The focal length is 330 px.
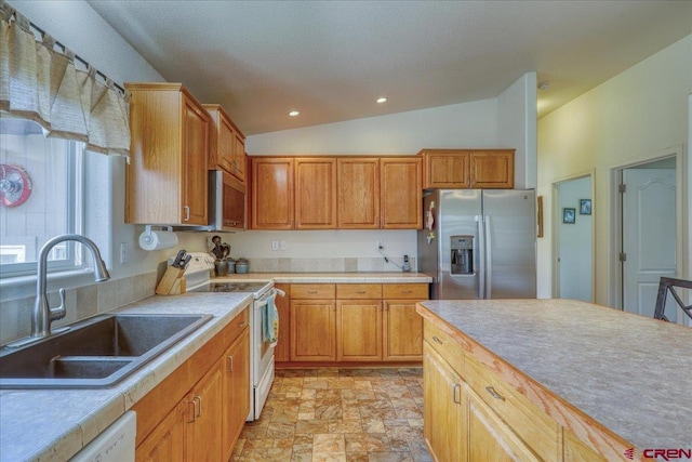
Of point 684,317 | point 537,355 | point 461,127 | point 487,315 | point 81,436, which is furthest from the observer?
point 461,127

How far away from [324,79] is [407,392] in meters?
2.74

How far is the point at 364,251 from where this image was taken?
389cm

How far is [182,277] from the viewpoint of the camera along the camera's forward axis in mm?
2301

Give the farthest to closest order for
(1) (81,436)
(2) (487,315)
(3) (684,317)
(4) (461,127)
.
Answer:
(4) (461,127) → (3) (684,317) → (2) (487,315) → (1) (81,436)

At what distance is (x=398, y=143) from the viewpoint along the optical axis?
3922 millimetres

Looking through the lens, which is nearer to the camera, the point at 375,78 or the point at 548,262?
the point at 375,78

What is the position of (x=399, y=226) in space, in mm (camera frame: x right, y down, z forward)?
(585, -47, 3590)

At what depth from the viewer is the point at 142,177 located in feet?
6.22

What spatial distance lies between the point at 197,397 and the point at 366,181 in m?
2.69

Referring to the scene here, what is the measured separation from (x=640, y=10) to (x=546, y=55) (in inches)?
25.8

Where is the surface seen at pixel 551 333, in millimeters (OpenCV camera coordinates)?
(796, 397, 1271)

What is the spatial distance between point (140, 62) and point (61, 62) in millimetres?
864

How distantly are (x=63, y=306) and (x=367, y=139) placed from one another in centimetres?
324

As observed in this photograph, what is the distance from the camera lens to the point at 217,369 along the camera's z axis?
5.30 ft

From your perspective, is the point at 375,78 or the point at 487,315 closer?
the point at 487,315

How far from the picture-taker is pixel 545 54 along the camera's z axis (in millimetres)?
2887

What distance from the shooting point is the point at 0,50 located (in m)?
1.09

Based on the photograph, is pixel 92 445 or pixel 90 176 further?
pixel 90 176

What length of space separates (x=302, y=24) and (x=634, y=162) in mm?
3321

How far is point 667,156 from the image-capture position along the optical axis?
2.86 m

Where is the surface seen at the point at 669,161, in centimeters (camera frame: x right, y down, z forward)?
(338, -72, 343)

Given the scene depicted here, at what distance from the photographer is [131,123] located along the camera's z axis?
1862 mm
